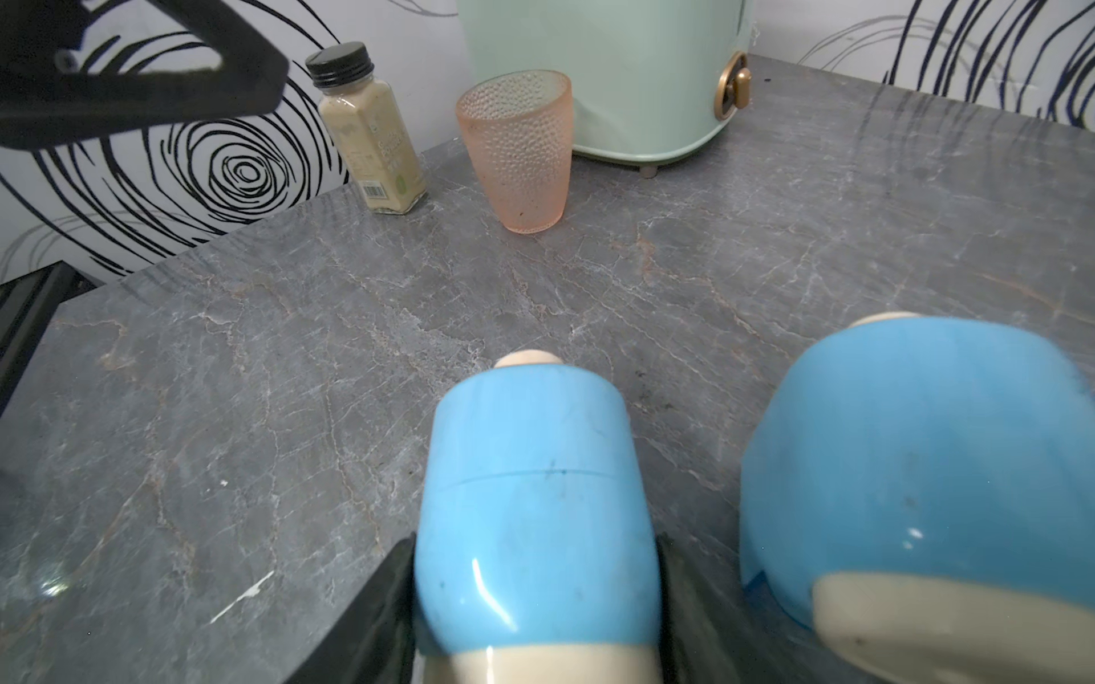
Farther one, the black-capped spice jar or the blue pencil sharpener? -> The black-capped spice jar
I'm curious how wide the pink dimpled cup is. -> 65 mm
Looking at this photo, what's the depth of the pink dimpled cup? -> 227 mm
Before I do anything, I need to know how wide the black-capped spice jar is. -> 54 mm
